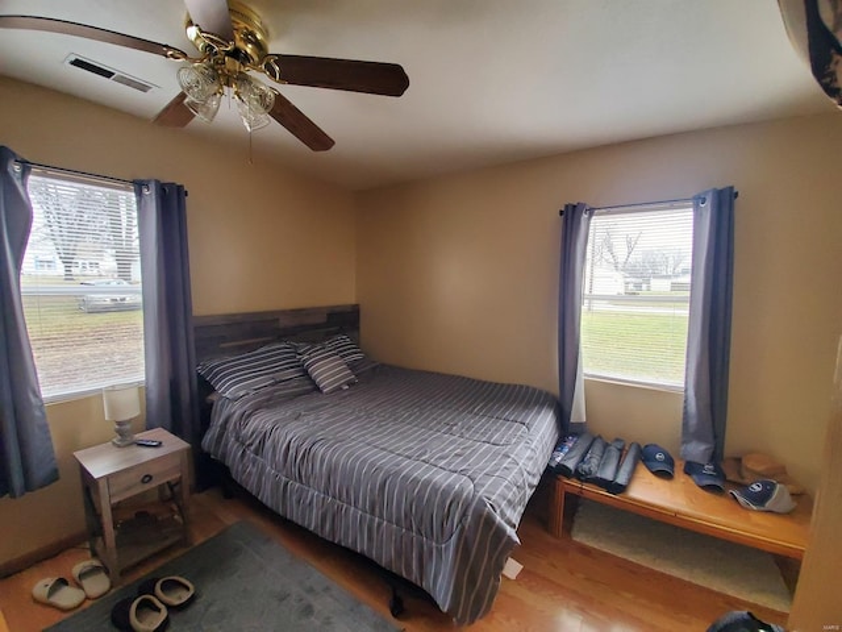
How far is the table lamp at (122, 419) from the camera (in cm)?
181.9
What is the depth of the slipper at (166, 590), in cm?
161.0
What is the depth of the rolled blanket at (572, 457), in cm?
213.1
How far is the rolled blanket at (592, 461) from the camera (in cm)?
207.6
